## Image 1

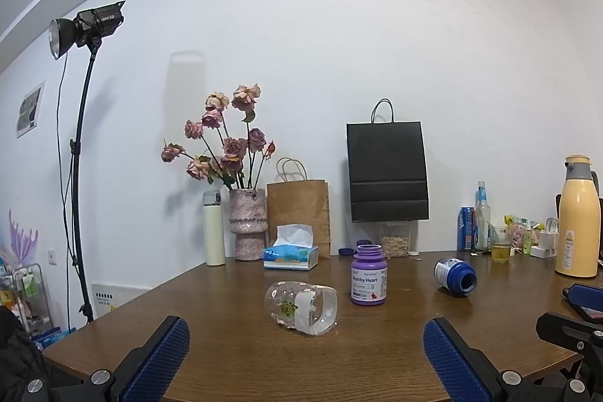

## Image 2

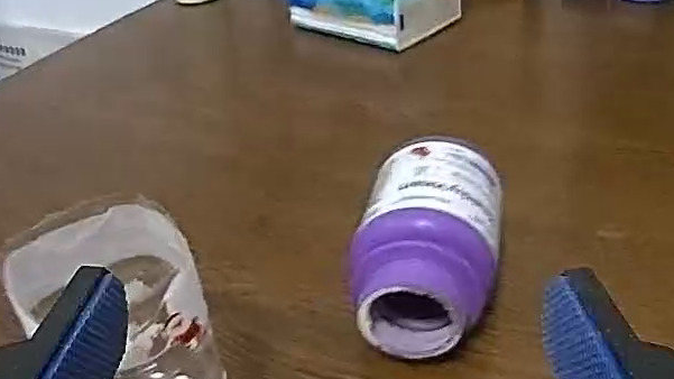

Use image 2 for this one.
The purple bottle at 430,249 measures 6.4 centimetres across.
